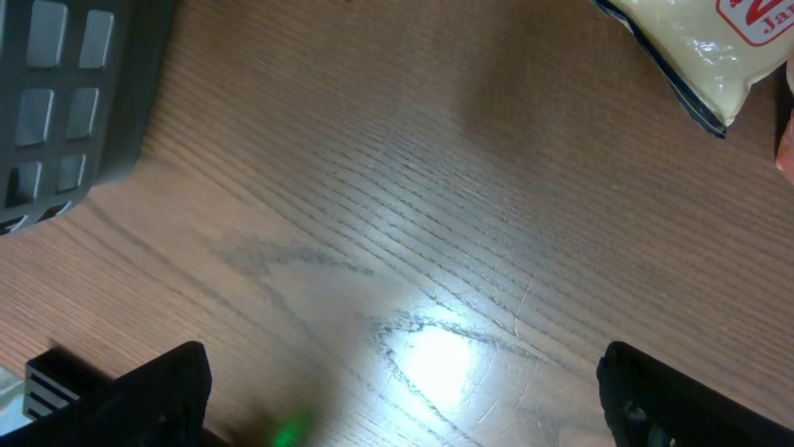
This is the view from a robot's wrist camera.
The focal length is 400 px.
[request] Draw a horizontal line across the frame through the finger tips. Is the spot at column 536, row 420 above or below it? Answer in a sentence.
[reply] The spot at column 536, row 420 appears below the finger tips in the frame.
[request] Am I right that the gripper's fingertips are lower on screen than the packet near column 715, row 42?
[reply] Yes.
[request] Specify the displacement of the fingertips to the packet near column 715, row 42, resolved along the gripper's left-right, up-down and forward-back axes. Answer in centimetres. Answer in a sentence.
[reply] 10.5 centimetres right, 6.8 centimetres up and 7.4 centimetres forward to get there.
